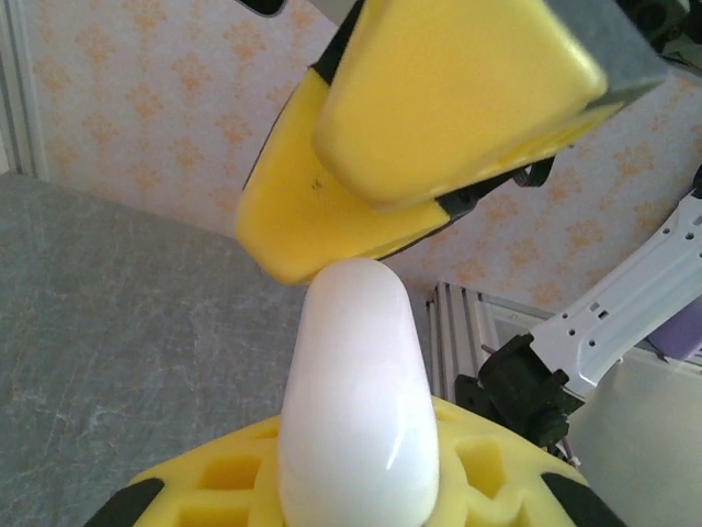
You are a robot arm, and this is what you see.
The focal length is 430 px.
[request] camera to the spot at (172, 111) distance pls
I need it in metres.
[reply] The spot at (172, 111) sits about 0.651 m away.
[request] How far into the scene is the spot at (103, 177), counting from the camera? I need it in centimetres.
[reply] Somewhere near 72.6 cm.
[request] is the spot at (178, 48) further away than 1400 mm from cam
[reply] No
